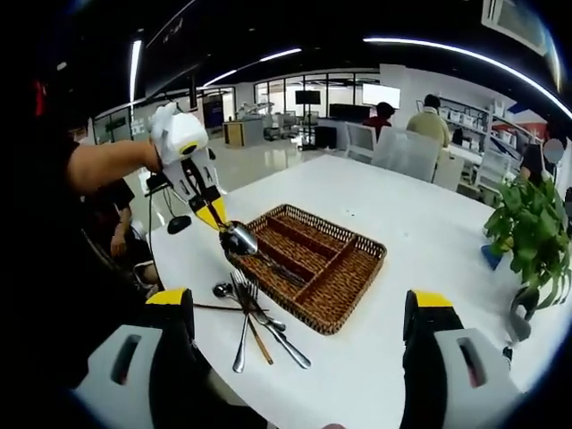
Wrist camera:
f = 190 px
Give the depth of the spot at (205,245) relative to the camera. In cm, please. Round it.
51 cm

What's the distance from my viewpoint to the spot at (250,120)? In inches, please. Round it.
187 in

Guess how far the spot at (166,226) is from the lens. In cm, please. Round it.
59 cm

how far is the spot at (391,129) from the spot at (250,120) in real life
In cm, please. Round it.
458 cm

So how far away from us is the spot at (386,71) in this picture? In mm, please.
3902 mm

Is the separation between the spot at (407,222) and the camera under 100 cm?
yes

